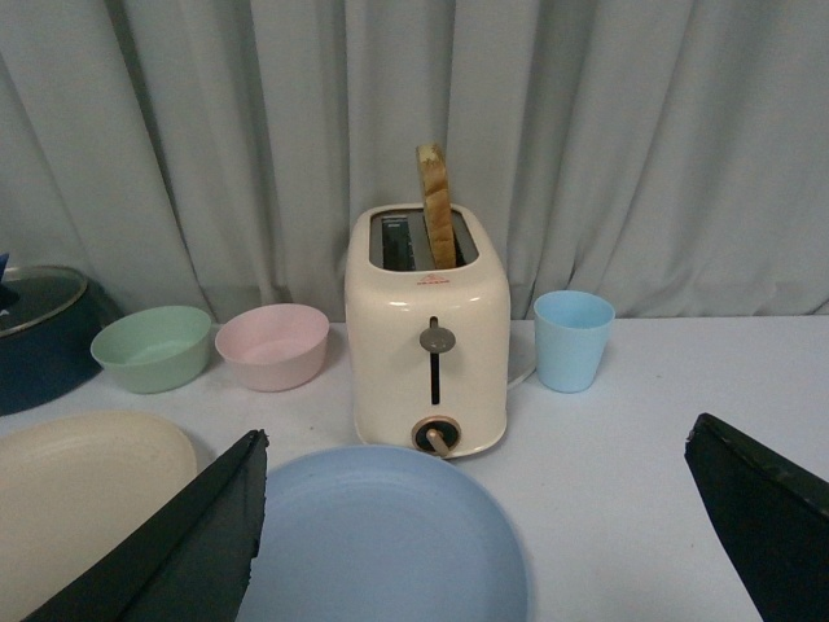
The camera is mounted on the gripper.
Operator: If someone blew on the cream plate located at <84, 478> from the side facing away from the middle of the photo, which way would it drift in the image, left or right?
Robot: right
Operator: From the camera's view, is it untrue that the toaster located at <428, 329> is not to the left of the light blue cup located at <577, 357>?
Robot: yes
